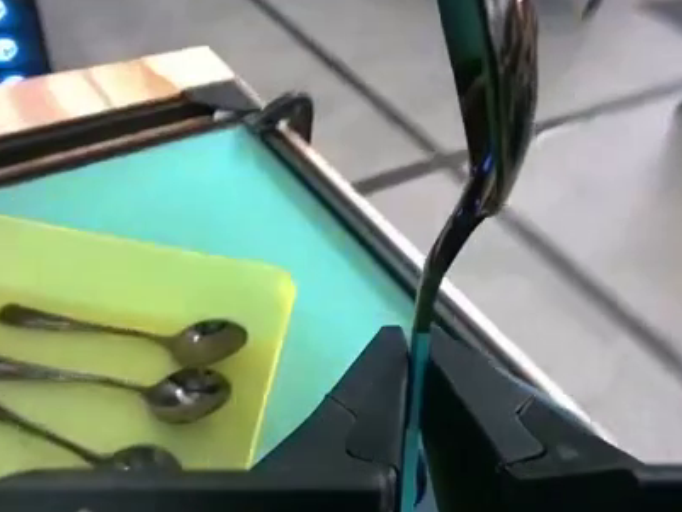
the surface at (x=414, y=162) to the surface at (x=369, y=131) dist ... 21.6 centimetres
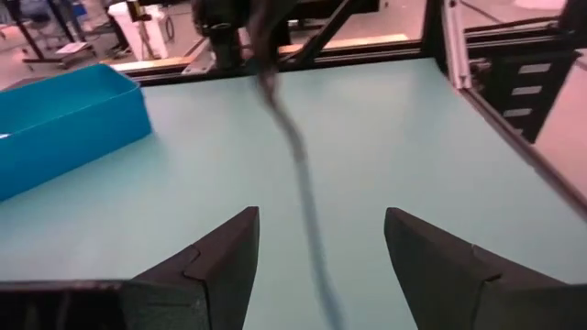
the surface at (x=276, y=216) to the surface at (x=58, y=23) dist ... 492.0 centimetres
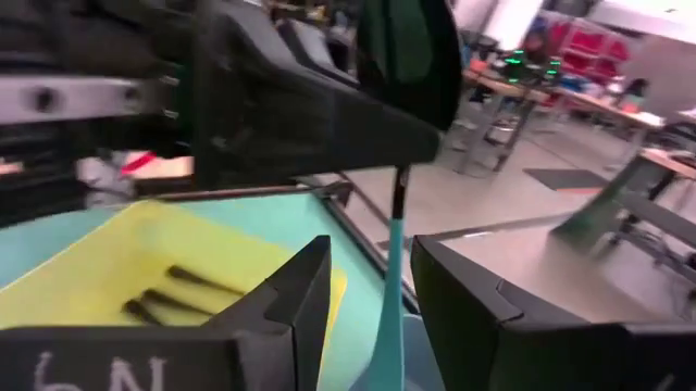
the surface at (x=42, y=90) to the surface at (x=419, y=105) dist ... 10.8 centimetres
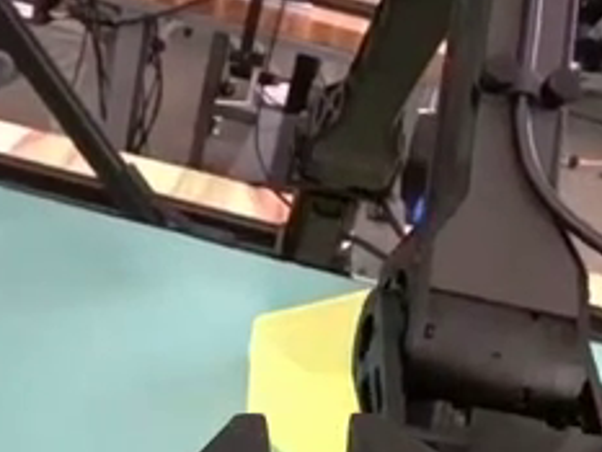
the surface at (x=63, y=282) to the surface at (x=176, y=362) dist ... 12.2 centimetres
